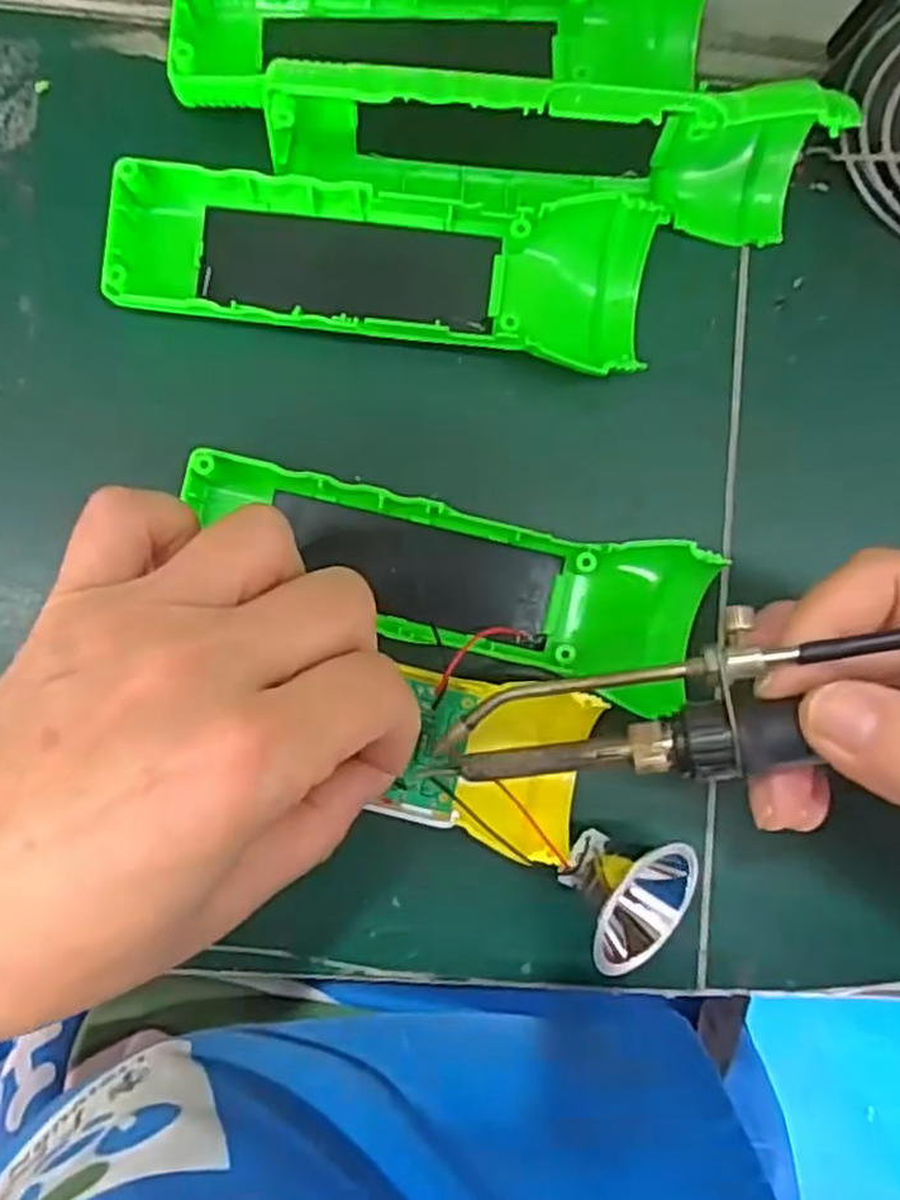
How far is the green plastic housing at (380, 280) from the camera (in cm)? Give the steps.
Edge pixels: (107, 219), (641, 287)
Real span ≈ 16.6 cm
Span in the image = √((641 - 107)² + (287 - 219)²) = 538 px
Focal length ≈ 830 px
Depth = focal length × real span / span in the image = 830 × 16.6 / 538 = 25.6 cm
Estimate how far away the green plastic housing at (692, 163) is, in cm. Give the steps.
Edge pixels: (262, 99), (855, 125)
Real span ≈ 17.3 cm
Span in the image = √((855 - 262)² + (125 - 99)²) = 594 px
Depth = focal length × real span / span in the image = 830 × 17.3 / 594 = 24.2 cm
